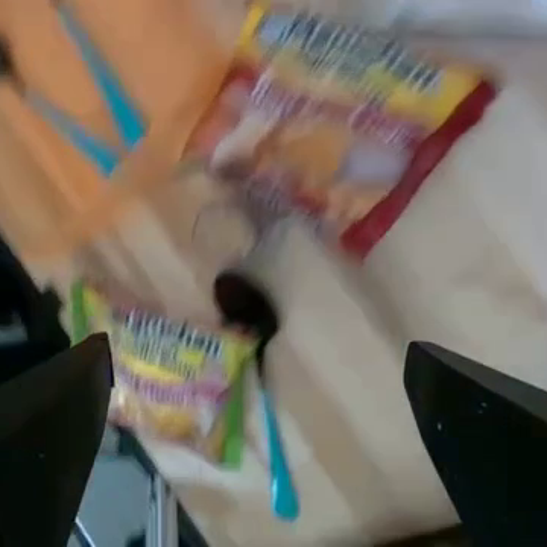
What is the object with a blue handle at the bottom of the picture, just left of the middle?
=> It is a spoon or ladle with a dark head and a blue handle.
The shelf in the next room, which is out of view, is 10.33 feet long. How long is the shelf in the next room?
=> The shelf in the next room is 10.33 feet long.
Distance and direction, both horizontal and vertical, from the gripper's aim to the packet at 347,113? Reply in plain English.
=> Shift it 2.0 inches right and 1.8 inches up.
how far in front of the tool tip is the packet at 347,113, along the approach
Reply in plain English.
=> Close to 5.7 inches.
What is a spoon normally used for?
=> It is normally used for scooping, stirring or serving food.
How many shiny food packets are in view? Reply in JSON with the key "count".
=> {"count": 2}
